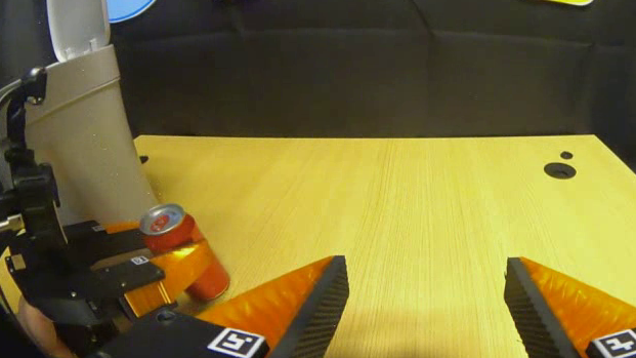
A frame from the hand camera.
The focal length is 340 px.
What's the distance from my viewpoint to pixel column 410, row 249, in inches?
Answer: 15.5 in
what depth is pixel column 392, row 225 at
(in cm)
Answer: 44.1 cm
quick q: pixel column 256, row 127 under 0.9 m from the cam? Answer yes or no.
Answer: Yes
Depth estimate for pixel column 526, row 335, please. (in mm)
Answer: 94 mm
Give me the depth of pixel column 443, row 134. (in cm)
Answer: 62.5 cm
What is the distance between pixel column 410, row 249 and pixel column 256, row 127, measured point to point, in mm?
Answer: 460 mm
